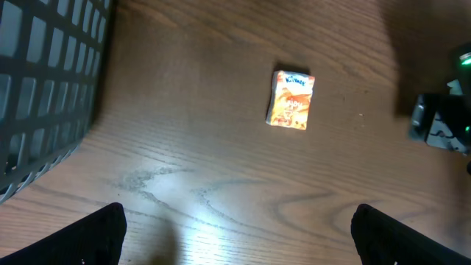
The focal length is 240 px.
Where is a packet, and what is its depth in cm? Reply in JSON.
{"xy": [293, 84], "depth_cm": 30.9}
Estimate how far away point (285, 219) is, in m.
0.365
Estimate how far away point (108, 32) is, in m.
0.296
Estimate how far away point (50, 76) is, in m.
0.167
